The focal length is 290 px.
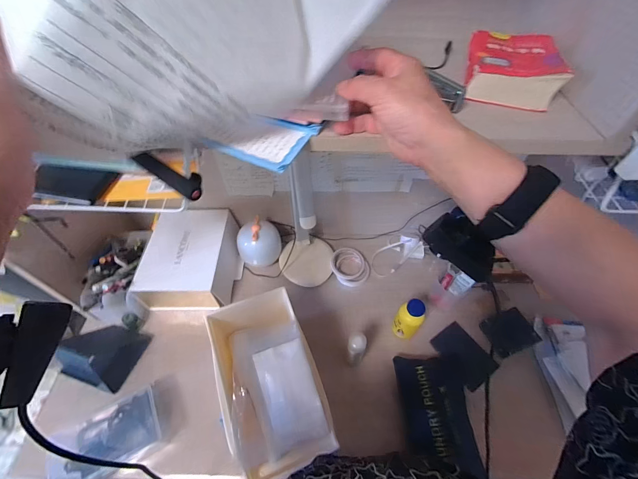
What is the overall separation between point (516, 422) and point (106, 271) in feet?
3.339

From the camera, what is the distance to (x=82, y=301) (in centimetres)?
65.7

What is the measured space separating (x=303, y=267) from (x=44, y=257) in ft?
1.757

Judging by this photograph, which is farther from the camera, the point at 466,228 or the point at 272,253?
the point at 272,253

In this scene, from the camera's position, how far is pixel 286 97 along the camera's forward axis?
260mm

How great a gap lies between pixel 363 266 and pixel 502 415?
0.476m

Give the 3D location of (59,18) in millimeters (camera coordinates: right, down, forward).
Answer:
(-148, -127, 168)

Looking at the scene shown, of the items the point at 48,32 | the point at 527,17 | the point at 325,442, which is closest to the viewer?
the point at 48,32

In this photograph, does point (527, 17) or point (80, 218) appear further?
point (80, 218)

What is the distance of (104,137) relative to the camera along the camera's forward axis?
21.6cm

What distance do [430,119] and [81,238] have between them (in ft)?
2.540

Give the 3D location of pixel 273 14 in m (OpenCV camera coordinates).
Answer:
(-0.033, -0.166, 0.216)

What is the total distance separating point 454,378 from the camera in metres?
0.605

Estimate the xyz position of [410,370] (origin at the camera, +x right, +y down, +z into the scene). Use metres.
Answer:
(0.191, 0.272, 0.612)

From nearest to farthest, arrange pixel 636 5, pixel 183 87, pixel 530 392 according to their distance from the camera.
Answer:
pixel 183 87 < pixel 636 5 < pixel 530 392

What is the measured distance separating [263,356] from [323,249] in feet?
1.256

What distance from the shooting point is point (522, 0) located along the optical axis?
0.406 metres

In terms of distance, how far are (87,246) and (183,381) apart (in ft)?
1.273

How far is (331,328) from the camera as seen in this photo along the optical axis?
2.336 ft

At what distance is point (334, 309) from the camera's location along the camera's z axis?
726mm

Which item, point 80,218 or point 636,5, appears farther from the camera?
point 80,218

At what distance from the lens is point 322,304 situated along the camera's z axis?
0.736 m

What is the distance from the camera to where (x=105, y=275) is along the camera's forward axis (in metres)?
0.694
